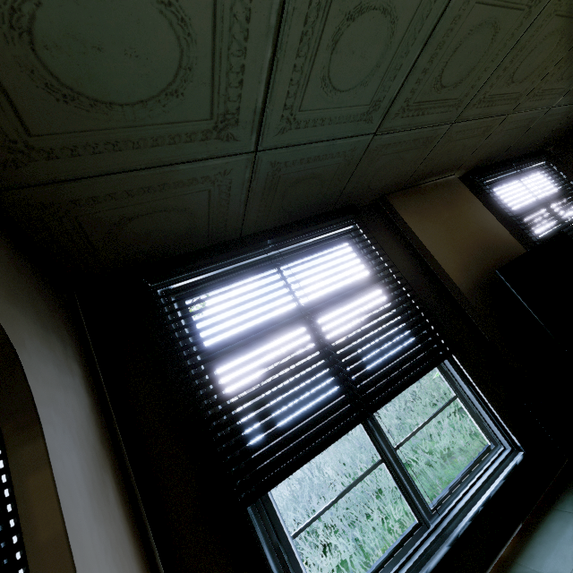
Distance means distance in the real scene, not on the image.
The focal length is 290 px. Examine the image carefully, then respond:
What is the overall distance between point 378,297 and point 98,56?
2281 mm

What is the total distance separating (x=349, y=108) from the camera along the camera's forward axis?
5.85ft

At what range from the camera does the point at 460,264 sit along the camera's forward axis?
2916mm

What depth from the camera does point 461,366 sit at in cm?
243

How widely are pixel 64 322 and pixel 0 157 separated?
91 centimetres

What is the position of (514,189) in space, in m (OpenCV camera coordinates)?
(3.18, -1.35, 3.99)

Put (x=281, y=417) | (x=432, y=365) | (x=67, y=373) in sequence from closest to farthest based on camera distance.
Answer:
1. (x=67, y=373)
2. (x=281, y=417)
3. (x=432, y=365)

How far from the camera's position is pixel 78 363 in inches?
63.1

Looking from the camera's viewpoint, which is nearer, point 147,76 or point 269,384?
point 147,76

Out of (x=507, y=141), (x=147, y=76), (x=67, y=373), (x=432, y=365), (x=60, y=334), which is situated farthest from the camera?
(x=507, y=141)

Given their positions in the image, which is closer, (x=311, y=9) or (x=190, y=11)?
(x=190, y=11)

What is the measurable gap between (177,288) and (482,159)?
13.5ft

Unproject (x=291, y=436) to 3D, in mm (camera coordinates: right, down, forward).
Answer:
(32, 963, 1840)

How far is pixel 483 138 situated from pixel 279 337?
322cm

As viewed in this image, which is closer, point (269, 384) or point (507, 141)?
point (269, 384)

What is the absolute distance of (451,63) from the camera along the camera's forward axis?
1.89 m

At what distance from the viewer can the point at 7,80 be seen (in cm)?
92

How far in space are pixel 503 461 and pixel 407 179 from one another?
2.67 metres

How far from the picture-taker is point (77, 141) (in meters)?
1.17

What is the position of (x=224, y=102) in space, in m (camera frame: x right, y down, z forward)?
(-0.29, -0.86, 1.34)

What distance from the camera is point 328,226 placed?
2787 millimetres

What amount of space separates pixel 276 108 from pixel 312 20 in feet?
1.27

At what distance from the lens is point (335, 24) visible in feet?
4.25
